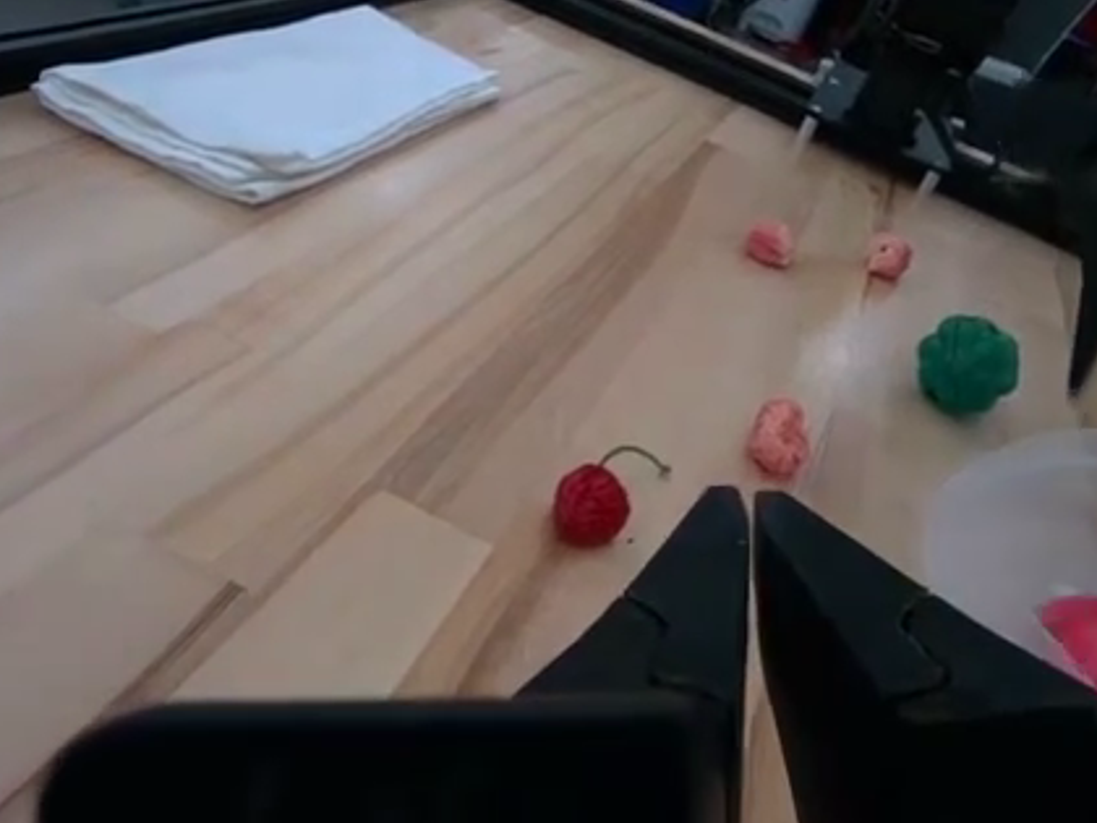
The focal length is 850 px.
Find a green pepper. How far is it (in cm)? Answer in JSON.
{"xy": [967, 364], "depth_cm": 41.4}
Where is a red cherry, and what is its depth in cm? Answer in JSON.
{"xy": [591, 505], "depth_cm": 28.0}
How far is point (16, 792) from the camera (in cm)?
17.6
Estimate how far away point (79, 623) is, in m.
0.207
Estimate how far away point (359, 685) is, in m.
0.220
